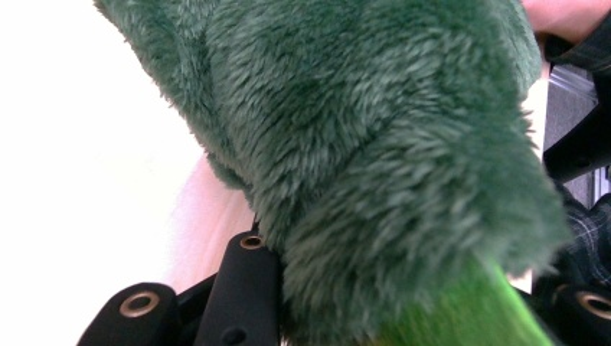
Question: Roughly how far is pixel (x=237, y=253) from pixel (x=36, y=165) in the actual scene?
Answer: about 18.4 cm

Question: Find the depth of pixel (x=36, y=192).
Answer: about 18.7 cm

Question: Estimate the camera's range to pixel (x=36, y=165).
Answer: about 19.1 cm

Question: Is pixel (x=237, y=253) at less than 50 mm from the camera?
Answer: no

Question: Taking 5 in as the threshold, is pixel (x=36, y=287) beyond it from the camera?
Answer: yes

